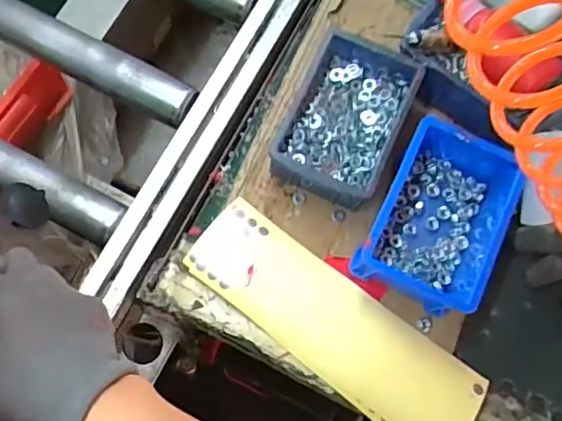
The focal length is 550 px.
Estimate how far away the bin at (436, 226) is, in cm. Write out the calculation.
Endpoints: (487, 140), (411, 297)
Actual span: about 14.9 cm
Span in pixels = sqrt((487 - 411)^2 + (297 - 140)^2) = 174 px
Depth = focal length * actual span / span in pixels = 550 * 14.9 / 174 = 47.1 cm
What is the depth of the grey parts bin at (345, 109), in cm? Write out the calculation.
Endpoints: (376, 45), (312, 193)
Actual span: about 14.6 cm
Span in pixels = sqrt((376 - 312)^2 + (193 - 45)^2) = 161 px
Depth = focal length * actual span / span in pixels = 550 * 14.6 / 161 = 49.9 cm
